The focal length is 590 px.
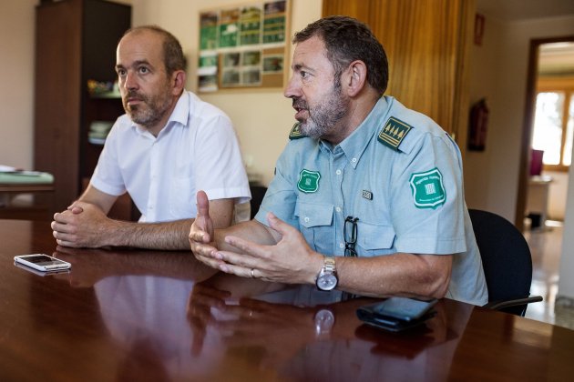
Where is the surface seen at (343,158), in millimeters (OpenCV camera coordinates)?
(151, -86, 1557)

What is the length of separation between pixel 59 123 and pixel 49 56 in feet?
1.90

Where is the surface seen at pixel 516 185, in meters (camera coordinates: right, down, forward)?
(2.38, -0.06, 6.09)

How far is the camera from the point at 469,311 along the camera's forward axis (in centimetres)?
113

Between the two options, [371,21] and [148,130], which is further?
[371,21]

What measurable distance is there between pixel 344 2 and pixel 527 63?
3174 mm

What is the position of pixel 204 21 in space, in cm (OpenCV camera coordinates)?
(-63, -130, 448)

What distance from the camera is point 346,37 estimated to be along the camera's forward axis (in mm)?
1524

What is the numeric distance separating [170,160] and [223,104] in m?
2.28

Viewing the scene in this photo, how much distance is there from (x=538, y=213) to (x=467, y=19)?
271 inches

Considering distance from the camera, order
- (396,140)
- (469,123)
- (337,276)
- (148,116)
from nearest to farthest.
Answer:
(337,276) < (396,140) < (148,116) < (469,123)

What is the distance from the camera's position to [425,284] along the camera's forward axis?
1253mm

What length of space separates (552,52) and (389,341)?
9475 millimetres

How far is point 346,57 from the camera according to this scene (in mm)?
1521

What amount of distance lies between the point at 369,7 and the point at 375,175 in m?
2.34

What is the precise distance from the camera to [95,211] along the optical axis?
5.60 ft

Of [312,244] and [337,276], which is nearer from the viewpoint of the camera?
[337,276]

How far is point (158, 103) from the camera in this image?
2.12 m

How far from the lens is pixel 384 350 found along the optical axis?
0.89 meters

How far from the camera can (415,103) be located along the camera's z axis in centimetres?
333

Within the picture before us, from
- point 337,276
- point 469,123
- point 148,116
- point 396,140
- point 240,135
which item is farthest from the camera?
point 469,123

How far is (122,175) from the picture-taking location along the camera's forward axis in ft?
7.52

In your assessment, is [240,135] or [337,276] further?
[240,135]
